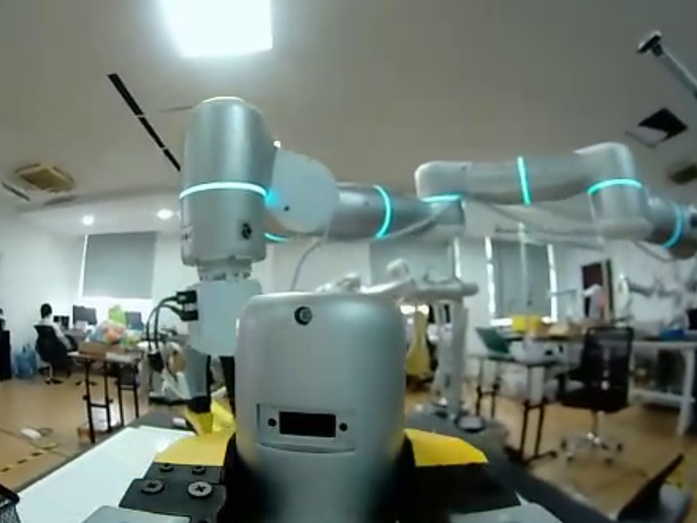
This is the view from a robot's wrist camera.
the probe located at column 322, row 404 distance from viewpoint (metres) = 0.07
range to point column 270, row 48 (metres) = 1.75
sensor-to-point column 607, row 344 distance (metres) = 1.88
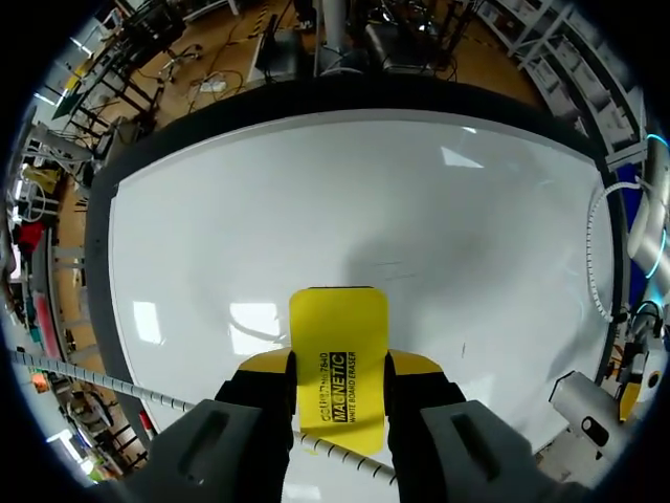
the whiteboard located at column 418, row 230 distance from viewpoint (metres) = 0.18
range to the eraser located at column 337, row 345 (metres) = 0.10
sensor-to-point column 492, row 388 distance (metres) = 0.17
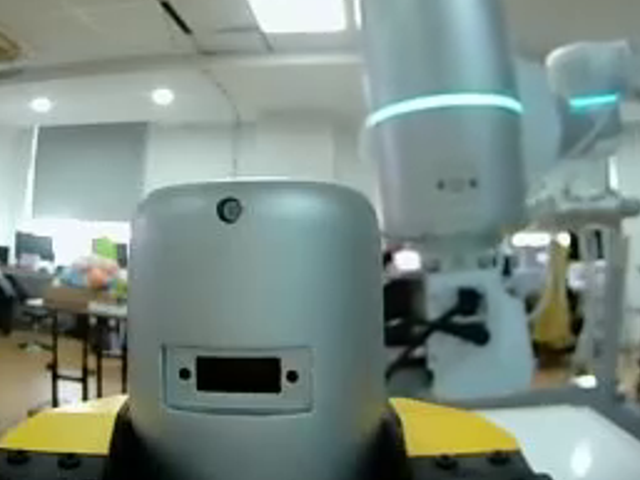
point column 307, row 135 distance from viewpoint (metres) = 5.06
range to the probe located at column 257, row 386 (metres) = 0.08
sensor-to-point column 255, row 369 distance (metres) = 0.08
